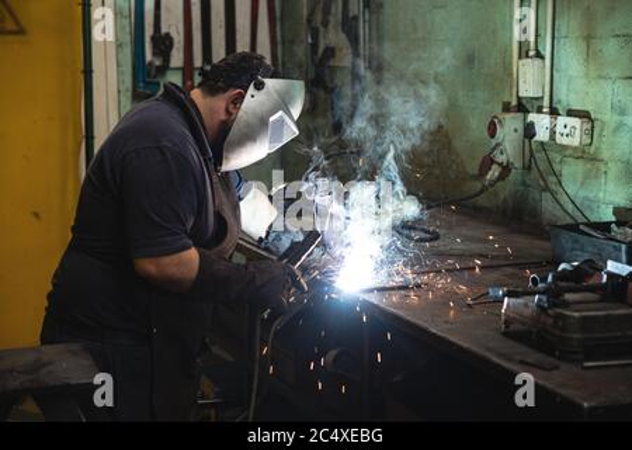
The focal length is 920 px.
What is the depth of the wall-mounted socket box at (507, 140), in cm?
432.4
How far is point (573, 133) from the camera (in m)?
3.94
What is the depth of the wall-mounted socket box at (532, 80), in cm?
415.2
